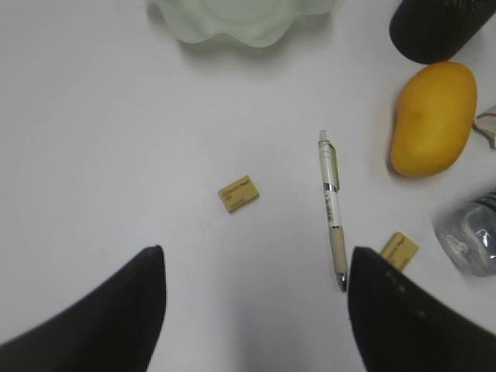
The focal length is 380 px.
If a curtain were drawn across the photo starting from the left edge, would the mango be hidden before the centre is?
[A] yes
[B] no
[B] no
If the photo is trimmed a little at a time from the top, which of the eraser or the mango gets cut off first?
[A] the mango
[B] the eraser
[A] the mango
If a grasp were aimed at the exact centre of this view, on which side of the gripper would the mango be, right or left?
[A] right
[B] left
[A] right
